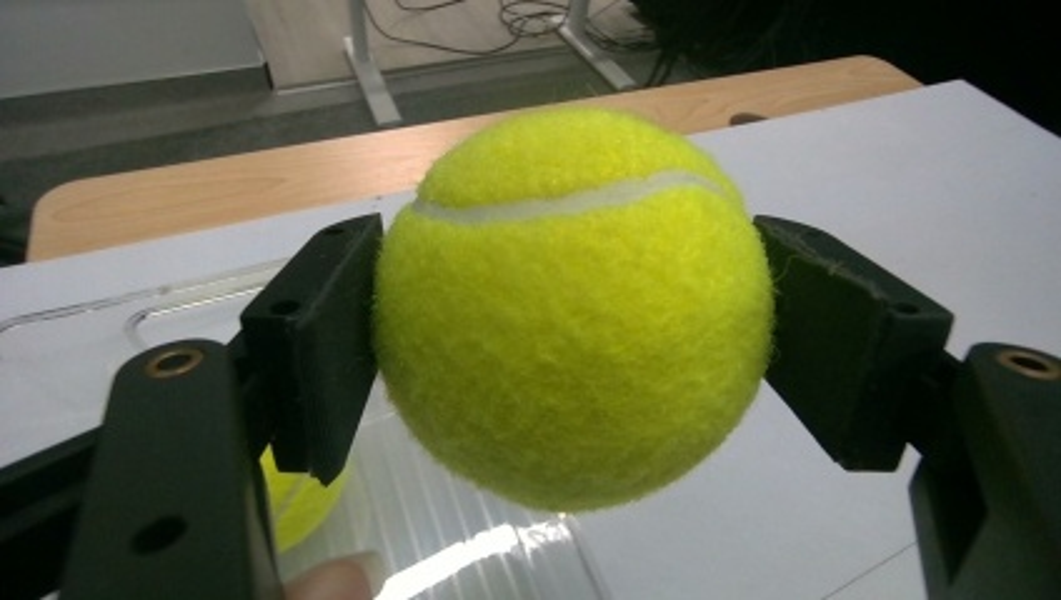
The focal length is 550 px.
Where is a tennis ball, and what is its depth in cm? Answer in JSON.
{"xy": [571, 316], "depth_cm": 7.5}
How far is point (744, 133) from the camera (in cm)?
44.5
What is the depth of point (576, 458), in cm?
8.0
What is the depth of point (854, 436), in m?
0.08
